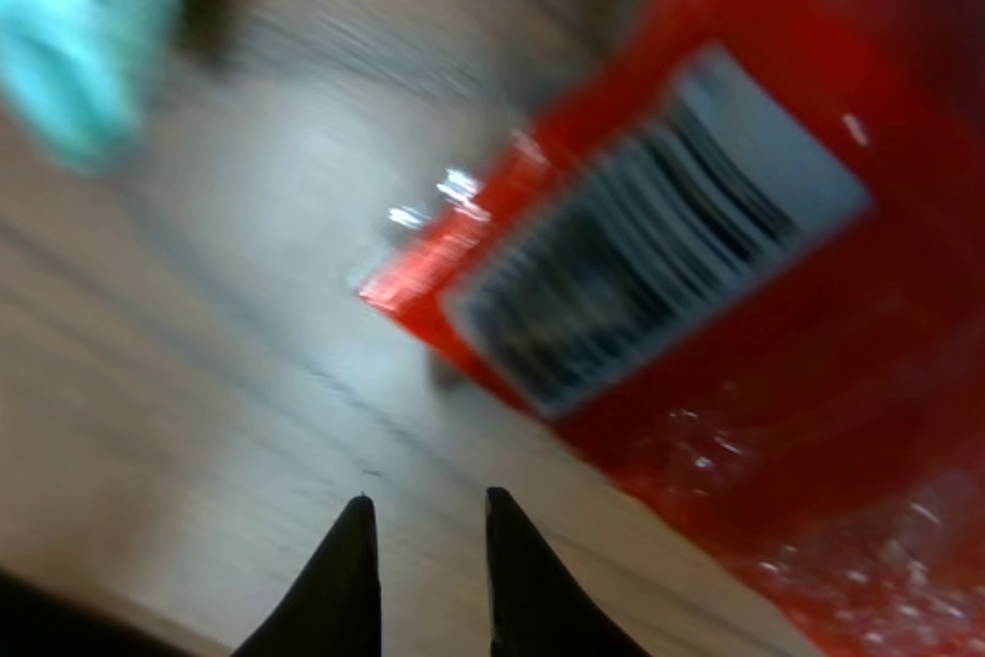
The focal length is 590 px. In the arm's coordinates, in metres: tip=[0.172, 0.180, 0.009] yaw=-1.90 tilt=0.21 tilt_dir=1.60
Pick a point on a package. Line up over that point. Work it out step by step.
Package: pixel (706, 280)
Spot straight below the gripper: (439, 449)
Error right in the picture ≈ 0.039 m
Error up in the picture ≈ 0.041 m
Picture right, in the arm's axes = (cos(yaw), sin(yaw)) = (cos(-1.90), sin(-1.90)) = (-0.323, -0.946)
Picture up, in the arm's axes = (-sin(yaw), cos(yaw)) = (0.946, -0.323)
Move = error right * picture right + error up * picture up = 0.039 * (-0.323, -0.946) + 0.041 * (0.946, -0.323) = (0.026, -0.050) m
Goal = tip + move = (0.172, 0.180) + (0.026, -0.050) = (0.198, 0.130) m
Length of the move = sqrt(0.026^2 + (-0.050)^2) = 0.056 m
Lined up to begin with (within 0.02 m)? 0.056 >= 0.02, so no
